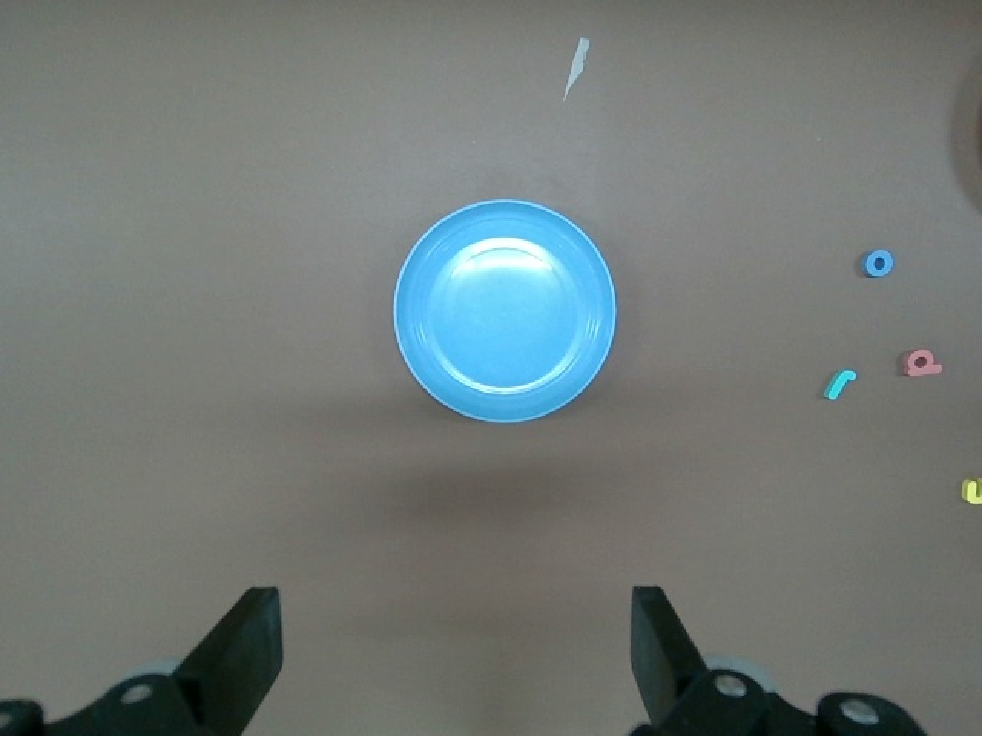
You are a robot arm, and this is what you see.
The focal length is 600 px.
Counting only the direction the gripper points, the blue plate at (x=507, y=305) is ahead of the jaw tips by 15.4 inches.
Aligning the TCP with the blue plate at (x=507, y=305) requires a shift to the right.
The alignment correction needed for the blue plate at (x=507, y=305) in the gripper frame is 0.8 inches right and 3.6 inches up.
